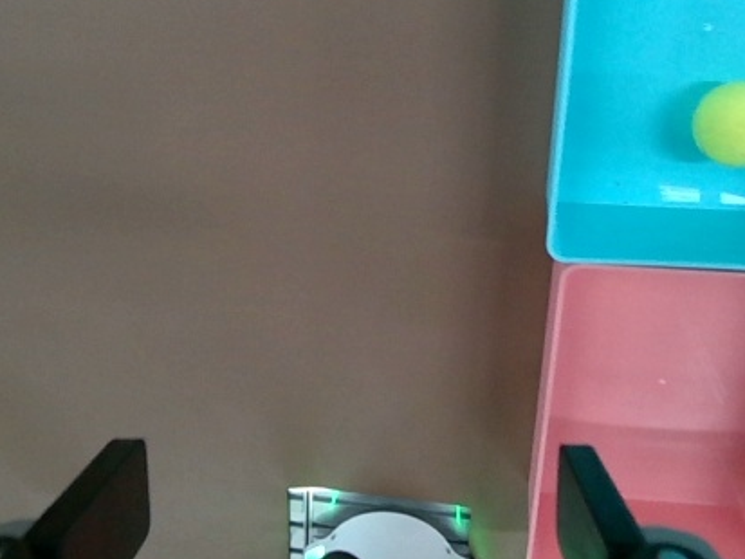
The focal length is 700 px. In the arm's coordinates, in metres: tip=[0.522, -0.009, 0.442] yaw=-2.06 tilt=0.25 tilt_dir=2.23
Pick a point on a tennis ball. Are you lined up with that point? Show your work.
Tennis ball: pixel (738, 118)
Where the gripper would land: (440, 99)
Gap right in the picture ≈ 0.221 m
Gap up in the picture ≈ 0.000 m
Picture right, in the arm's axes = (cos(yaw), sin(yaw)) = (cos(-2.06), sin(-2.06)) = (-0.470, -0.883)
Picture up, in the arm's axes = (-sin(yaw), cos(yaw)) = (0.883, -0.470)
Move = gap right × picture right + gap up × picture up = 0.221 × (-0.470, -0.883) + 0.000 × (0.883, -0.470) = (-0.104, -0.195) m
Target = tip + move = (0.522, -0.009) + (-0.104, -0.195) = (0.418, -0.204) m
Length of the move = √((-0.104)² + (-0.195)²) = 0.221 m
Lined up (within 0.02 m)? 0.221 ≥ 0.02, so no
